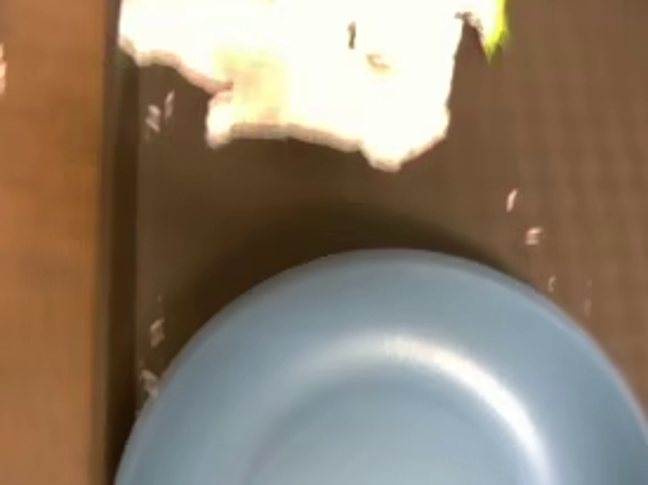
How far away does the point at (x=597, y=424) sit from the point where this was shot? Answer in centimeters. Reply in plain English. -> The point at (x=597, y=424) sits 29.9 centimeters from the camera.
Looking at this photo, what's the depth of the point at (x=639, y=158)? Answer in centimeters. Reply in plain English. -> Seen from the camera, the point at (x=639, y=158) lies at a depth of 38.0 centimeters.
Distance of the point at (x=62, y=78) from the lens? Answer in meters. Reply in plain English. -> The point at (x=62, y=78) has a depth from the camera of 0.343 meters.
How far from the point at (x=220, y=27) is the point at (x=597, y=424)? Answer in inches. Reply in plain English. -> The 3D distance between the point at (x=597, y=424) and the point at (x=220, y=27) comes to 9.1 inches.
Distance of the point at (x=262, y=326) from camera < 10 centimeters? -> no
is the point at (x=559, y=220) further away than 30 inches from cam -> no
